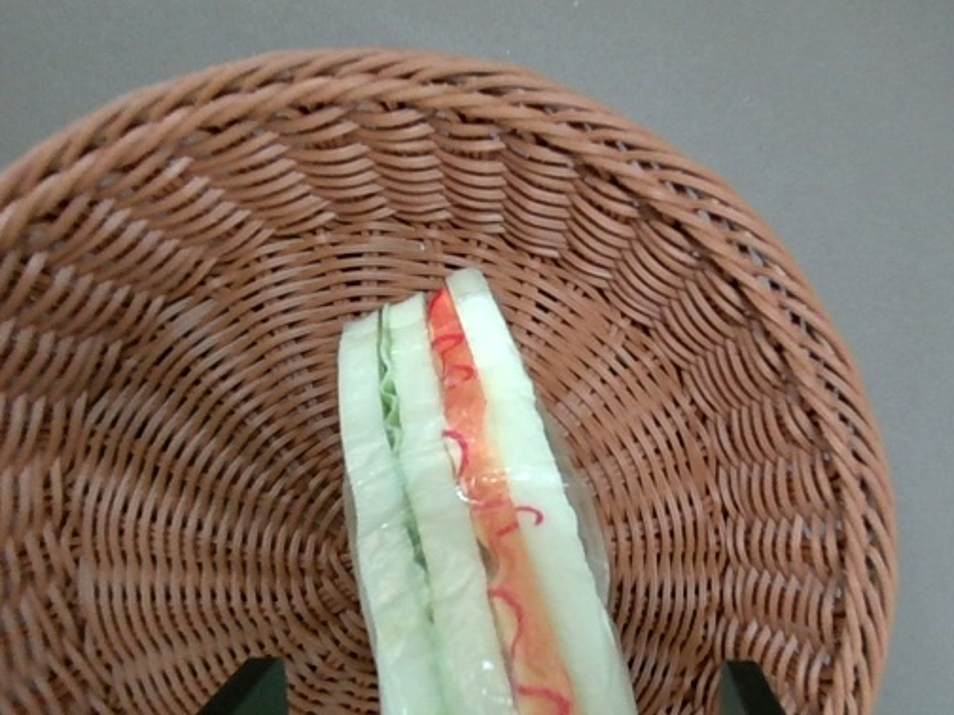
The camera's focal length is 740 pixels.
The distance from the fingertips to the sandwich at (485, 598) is 0.9 in.
